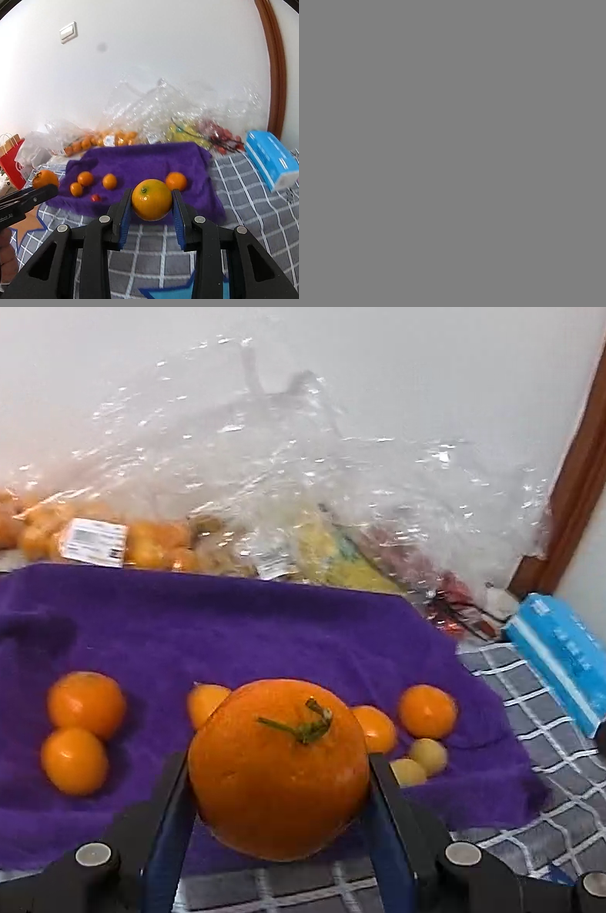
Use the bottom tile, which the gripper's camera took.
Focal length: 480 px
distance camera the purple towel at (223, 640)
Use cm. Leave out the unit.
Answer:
35.4
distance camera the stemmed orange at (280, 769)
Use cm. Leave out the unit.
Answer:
9.4
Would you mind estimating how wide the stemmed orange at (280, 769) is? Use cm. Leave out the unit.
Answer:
4.0
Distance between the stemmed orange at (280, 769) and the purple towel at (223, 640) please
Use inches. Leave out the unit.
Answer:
10.4
